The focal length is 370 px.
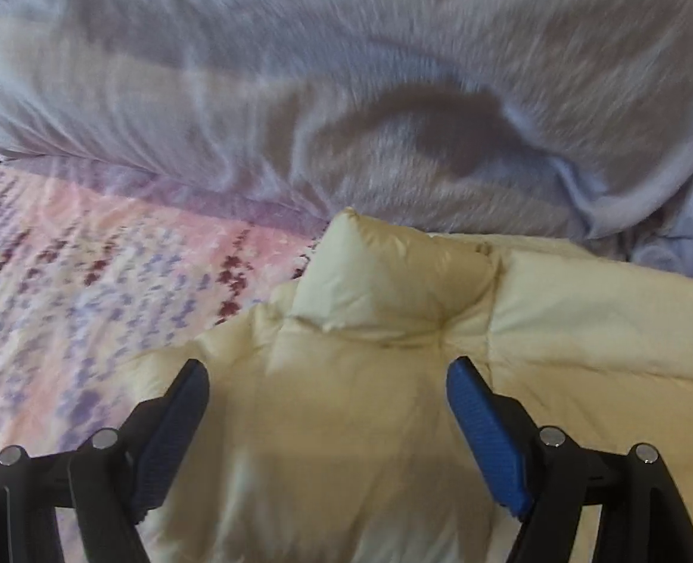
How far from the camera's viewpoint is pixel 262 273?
0.635 feet

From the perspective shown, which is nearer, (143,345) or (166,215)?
(143,345)

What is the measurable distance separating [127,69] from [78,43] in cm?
4.3

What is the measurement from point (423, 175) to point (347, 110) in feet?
0.160

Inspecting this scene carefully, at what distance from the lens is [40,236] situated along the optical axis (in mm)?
181

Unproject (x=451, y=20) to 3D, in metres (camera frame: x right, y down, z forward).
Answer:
(0.041, -0.099, 0.109)

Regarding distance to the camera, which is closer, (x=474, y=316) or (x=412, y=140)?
(x=474, y=316)

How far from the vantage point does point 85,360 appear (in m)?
0.149

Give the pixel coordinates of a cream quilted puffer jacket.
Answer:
(599, 359)

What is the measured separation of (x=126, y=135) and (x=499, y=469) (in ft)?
0.713

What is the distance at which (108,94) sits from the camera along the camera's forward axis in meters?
0.144

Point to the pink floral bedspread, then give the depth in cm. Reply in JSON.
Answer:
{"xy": [33, 299], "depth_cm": 15.7}

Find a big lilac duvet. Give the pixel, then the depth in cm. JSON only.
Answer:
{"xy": [331, 61], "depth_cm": 14.2}

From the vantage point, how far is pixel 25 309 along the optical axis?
0.153m

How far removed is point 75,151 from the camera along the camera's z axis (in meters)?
0.188

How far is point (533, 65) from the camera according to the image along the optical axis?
0.117 meters

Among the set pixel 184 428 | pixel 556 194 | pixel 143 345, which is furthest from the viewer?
pixel 556 194

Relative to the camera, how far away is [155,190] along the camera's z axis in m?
0.214

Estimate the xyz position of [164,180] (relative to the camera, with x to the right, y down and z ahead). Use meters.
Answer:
(-0.123, -0.068, 0.219)

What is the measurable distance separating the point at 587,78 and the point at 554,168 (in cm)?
7.0
